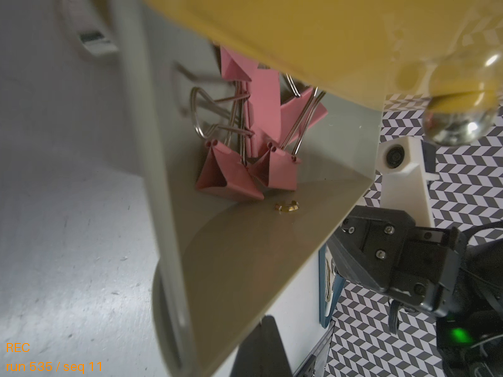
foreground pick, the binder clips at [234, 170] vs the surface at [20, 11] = surface at [20, 11]
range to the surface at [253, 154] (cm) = 15.0
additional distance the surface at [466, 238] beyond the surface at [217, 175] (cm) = 3.5
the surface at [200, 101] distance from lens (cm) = 12.3
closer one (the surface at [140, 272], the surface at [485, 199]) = surface at [140, 272]
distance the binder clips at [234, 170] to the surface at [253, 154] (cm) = 2.1
